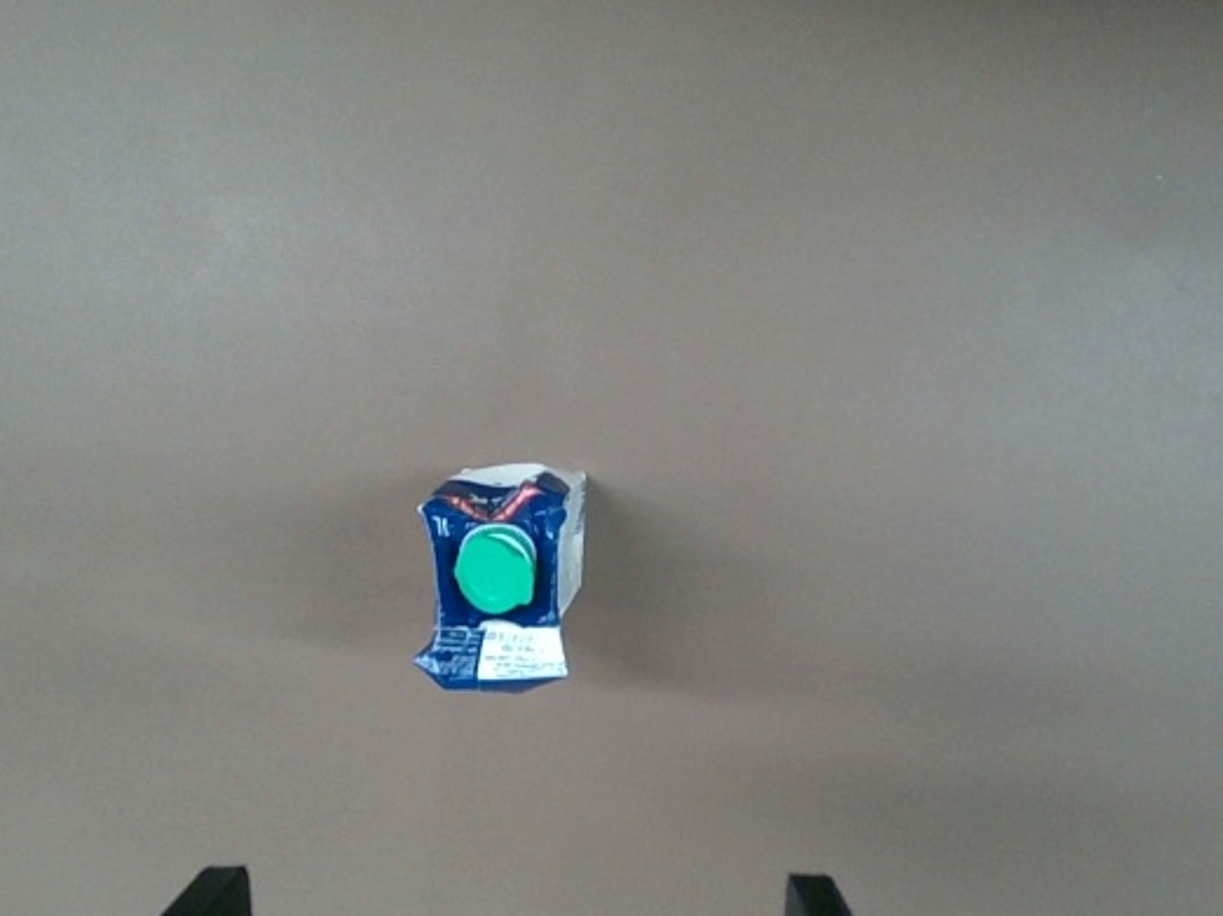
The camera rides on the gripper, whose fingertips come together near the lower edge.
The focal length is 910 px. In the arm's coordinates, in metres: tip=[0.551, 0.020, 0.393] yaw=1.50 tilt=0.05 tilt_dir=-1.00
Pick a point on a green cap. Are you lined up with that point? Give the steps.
Green cap: at (495, 561)
Going straight down, the gripper lands at: (587, 572)
Error right in the picture: about -0.029 m
Error up in the picture: about 0.035 m
Picture right, in the arm's axes = (cos(yaw), sin(yaw)) = (cos(1.50), sin(1.50)) = (0.071, 0.997)
Picture up, in the arm's axes = (-sin(yaw), cos(yaw)) = (-0.997, 0.071)
Move = error right * picture right + error up * picture up = -0.029 * (0.071, 0.997) + 0.035 * (-0.997, 0.071) = (-0.037, -0.026) m
Goal = tip + move = (0.551, 0.020) + (-0.037, -0.026) = (0.514, -0.006) m
Length of the move = sqrt((-0.037)^2 + (-0.026)^2) = 0.045 m
Lined up (within 0.02 m)? 0.045 >= 0.02, so no
